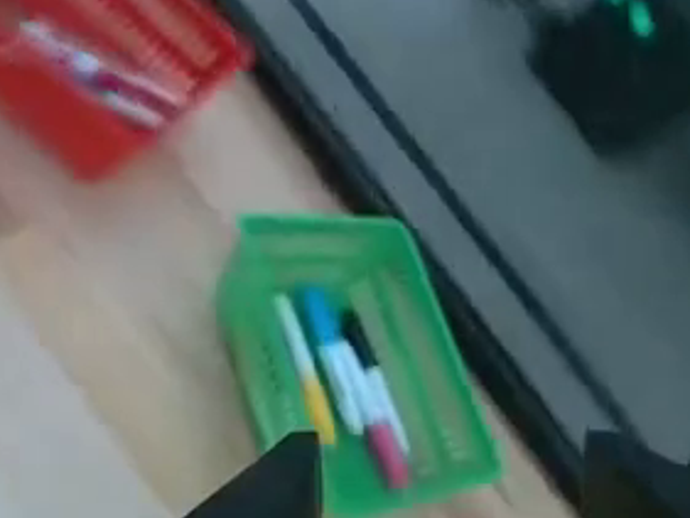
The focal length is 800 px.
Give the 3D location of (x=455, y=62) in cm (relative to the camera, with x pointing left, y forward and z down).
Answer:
(-35.7, 259.2, -62.5)

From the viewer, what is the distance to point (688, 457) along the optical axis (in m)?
2.233

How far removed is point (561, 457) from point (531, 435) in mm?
24

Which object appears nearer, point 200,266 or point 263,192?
point 200,266

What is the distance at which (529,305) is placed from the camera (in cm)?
215.4

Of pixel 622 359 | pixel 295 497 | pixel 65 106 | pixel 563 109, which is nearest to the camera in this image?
pixel 295 497

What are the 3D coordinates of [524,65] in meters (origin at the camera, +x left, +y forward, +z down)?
(-0.647, 2.896, -0.693)

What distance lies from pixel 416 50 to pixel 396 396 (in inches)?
85.40

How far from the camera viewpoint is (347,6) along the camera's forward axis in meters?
2.370

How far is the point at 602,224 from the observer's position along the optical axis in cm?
264.3

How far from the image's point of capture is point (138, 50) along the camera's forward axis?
0.463 meters

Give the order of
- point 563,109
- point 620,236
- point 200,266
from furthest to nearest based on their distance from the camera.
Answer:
point 563,109 → point 620,236 → point 200,266

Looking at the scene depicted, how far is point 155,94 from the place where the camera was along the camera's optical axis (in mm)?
456

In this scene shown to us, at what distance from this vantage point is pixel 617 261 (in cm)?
257.3

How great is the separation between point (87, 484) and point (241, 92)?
277mm

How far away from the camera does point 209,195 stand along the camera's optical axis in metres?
0.458

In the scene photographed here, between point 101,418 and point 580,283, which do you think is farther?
point 580,283

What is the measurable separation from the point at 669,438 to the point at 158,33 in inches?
84.67

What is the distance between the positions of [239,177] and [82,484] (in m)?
0.211

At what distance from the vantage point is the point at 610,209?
8.920ft

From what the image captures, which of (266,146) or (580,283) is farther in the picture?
(580,283)

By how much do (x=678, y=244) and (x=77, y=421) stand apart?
2910mm

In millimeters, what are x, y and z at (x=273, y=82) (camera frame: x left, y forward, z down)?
(45, 525, -113)
